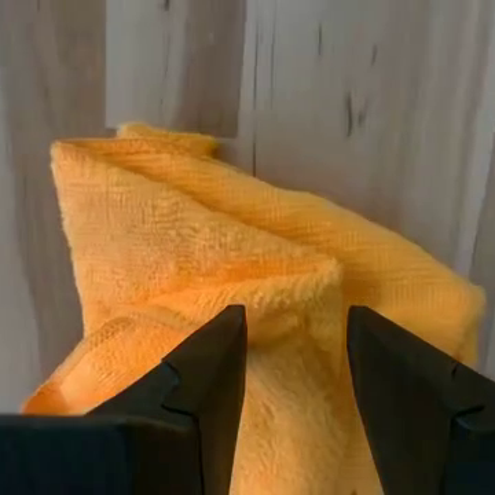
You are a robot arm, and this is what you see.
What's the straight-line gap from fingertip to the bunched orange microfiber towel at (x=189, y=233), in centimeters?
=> 4.2cm in a straight line.
